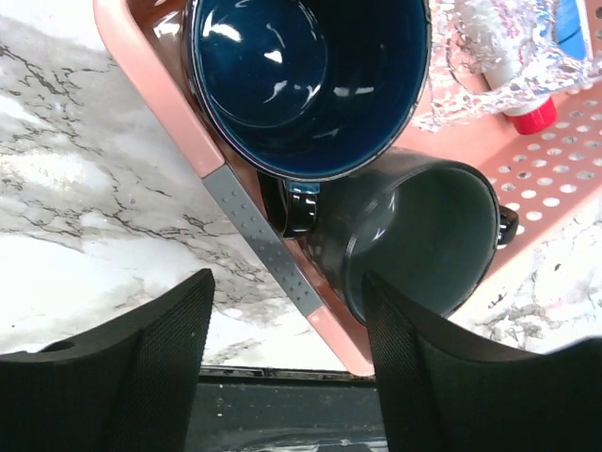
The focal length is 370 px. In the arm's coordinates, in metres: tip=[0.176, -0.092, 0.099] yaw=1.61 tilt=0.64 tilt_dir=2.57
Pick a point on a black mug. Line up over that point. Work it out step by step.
Black mug: pixel (420, 220)
Spot straight below the gripper: (281, 270)
Offset right in the picture ~ 0.103 m
Offset up in the picture ~ -0.003 m
Picture right, in the arm's axes = (cos(yaw), sin(yaw)) = (cos(1.61), sin(1.61)) = (-0.039, 0.999)
Picture up, in the arm's axes = (-sin(yaw), cos(yaw)) = (-0.999, -0.039)
Move = offset right * picture right + offset up * picture up = 0.103 * (-0.039, 0.999) + (-0.003) * (-0.999, -0.039) = (-0.001, 0.103) m
New position = tip + move = (0.176, -0.092) + (-0.001, 0.103) = (0.175, 0.011) m
Length of the move = sqrt((-0.001)**2 + 0.103**2) = 0.103 m
Already lined up (within 0.02 m)? 0.103 >= 0.02, so no
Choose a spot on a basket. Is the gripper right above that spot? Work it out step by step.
Basket: pixel (544, 174)
Spot straight below the gripper: (281, 270)
Offset right in the picture ~ 0.200 m
Offset up in the picture ~ 0.019 m
Picture right, in the arm's axes = (cos(yaw), sin(yaw)) = (cos(1.61), sin(1.61)) = (-0.039, 0.999)
Picture up, in the arm's axes = (-sin(yaw), cos(yaw)) = (-0.999, -0.039)
Move = offset right * picture right + offset up * picture up = 0.200 * (-0.039, 0.999) + 0.019 * (-0.999, -0.039) = (-0.027, 0.199) m
New position = tip + move = (0.176, -0.092) + (-0.027, 0.199) = (0.149, 0.107) m
Length of the move = sqrt((-0.027)**2 + 0.199**2) = 0.201 m
Lined up (within 0.02 m)? 0.201 >= 0.02, so no
